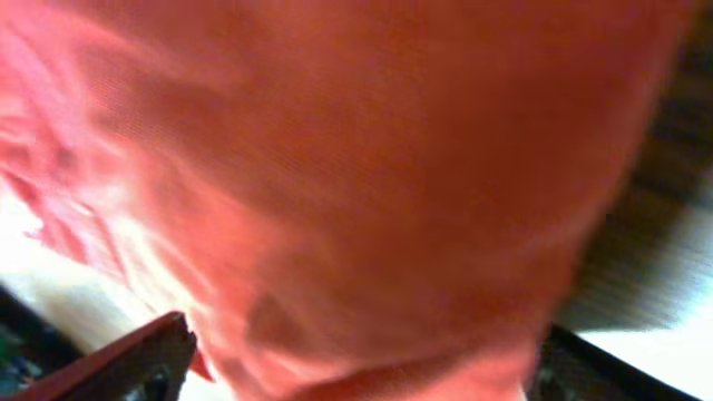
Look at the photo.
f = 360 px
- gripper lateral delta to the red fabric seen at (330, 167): left by 0.6 centimetres
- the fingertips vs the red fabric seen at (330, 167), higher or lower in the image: lower
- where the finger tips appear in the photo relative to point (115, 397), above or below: above
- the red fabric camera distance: 9.3 centimetres
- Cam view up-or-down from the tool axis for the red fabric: up
